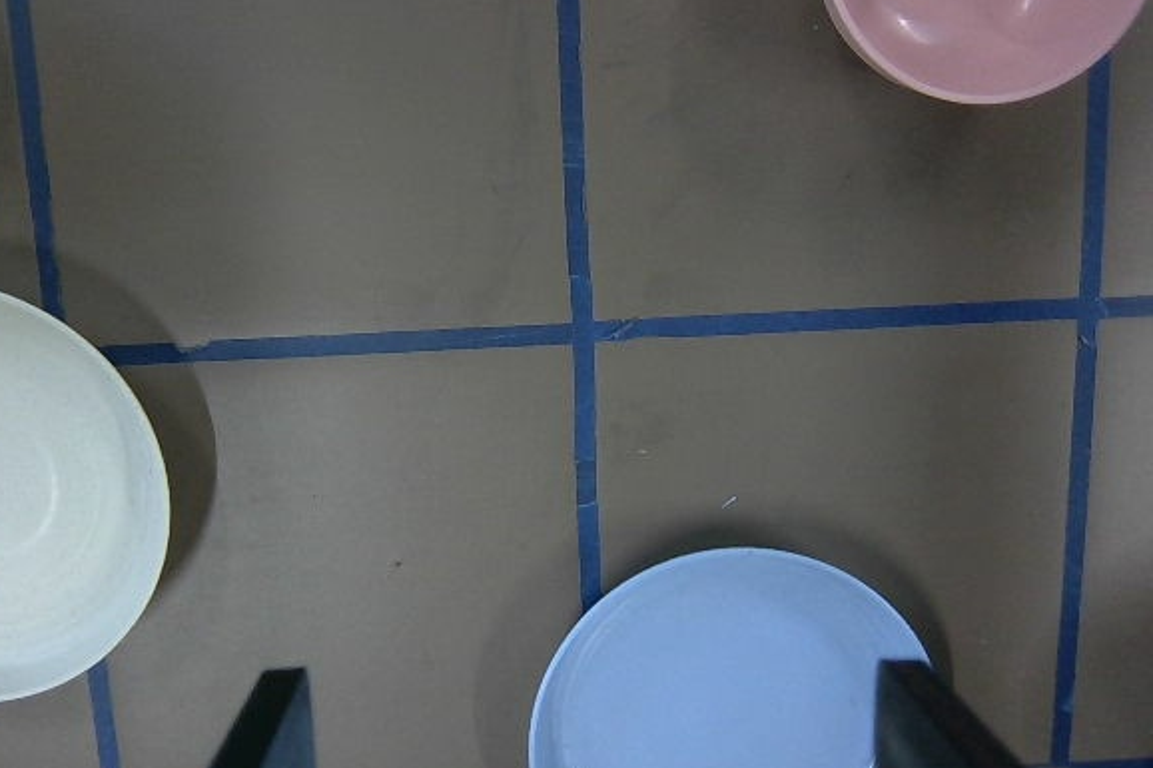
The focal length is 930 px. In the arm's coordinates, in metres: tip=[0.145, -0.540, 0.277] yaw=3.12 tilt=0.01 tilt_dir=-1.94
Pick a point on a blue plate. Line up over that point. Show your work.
Blue plate: at (707, 699)
Spot straight below the gripper: (543, 413)
Offset right in the image ≈ 0.078 m
Offset up in the image ≈ -0.147 m
Image right, in the arm's axes = (cos(yaw), sin(yaw)) = (cos(3.12), sin(3.12)) = (-1.000, 0.022)
Image up, in the arm's axes = (-sin(yaw), cos(yaw)) = (-0.022, -1.000)
Move = offset right · image right + offset up · image up = 0.078 · (-1.000, 0.022) + (-0.147) · (-0.022, -1.000) = (-0.075, 0.149) m
Goal = tip + move = (0.145, -0.540) + (-0.075, 0.149) = (0.070, -0.391) m
Distance to move = √((-0.075)² + 0.149²) = 0.167 m
Lined up before the move (within 0.02 m)? 0.167 ≥ 0.02, so no
